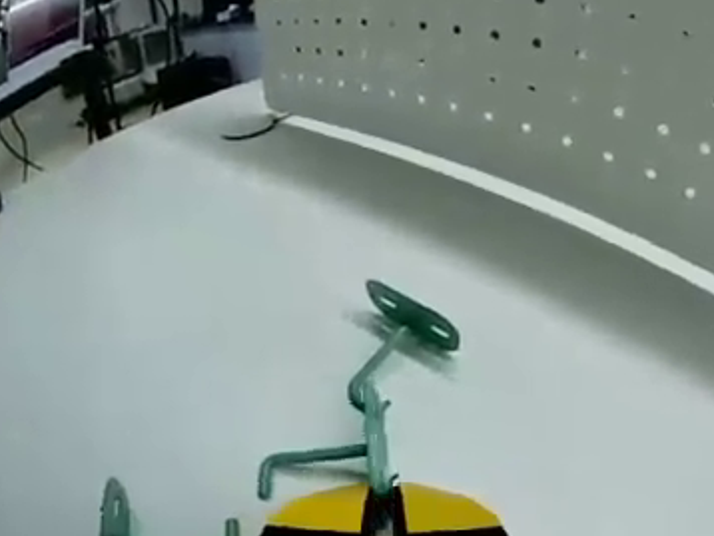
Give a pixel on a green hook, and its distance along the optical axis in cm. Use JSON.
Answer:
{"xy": [373, 395], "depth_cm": 14.3}

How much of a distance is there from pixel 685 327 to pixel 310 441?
0.179 metres

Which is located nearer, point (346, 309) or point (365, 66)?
point (346, 309)

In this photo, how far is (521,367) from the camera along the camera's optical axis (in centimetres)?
15.2

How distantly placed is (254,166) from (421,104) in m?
0.134

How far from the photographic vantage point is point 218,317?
185mm

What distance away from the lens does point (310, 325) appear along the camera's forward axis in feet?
0.583

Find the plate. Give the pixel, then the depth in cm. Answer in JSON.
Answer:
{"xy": [657, 56], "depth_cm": 14.5}

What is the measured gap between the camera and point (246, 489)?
120 millimetres

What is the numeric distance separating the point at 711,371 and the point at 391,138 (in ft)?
0.842

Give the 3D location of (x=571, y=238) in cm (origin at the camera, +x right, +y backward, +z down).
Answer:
(12.1, -21.8, -1.8)

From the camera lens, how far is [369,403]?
139mm

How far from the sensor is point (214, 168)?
0.319 meters

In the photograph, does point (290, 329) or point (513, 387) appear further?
point (290, 329)

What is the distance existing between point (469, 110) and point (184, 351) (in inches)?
8.31

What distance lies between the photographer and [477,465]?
0.401 feet

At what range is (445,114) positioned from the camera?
0.850ft

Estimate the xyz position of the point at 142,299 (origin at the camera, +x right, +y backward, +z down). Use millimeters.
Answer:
(-111, -198, 15)

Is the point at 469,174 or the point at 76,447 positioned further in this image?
the point at 469,174
